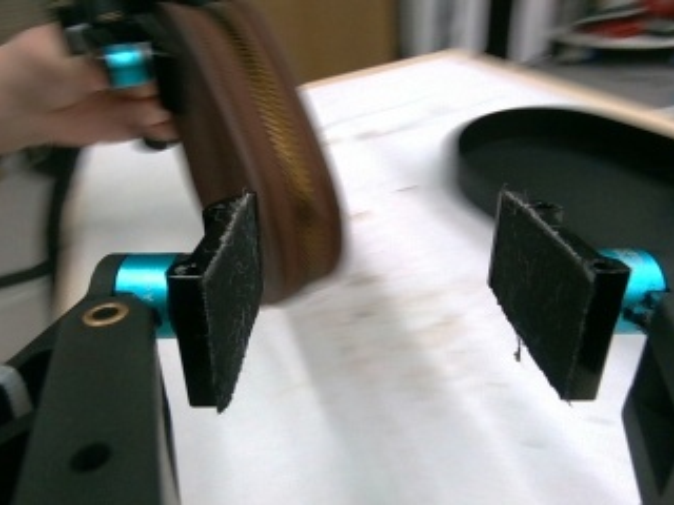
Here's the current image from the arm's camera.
**Question:** Give the depth of the spot at (468, 436) relative to the camera. [centimetres]
**Answer:** 20.3

**Question:** I need to know: is the black tray at pixel (622, 175) nearer the camera than the spot at (335, 411) is? (Y/N)
**Answer:** N

**Question:** The spot at (506, 228) vs the spot at (173, 278): is the first one nearer the camera? (Y/N)
**Answer:** N

**Question:** How far is the spot at (641, 272) from where the picture was taken, in centimetres?
**Answer:** 8.0

**Question:** which one is more distant the spot at (213, 398) or the spot at (544, 394)
**Answer:** spot at (544, 394)

**Question:** How far does the black tray at pixel (622, 175) sit from the spot at (213, 398), in centimetres?
**Answer:** 38.4

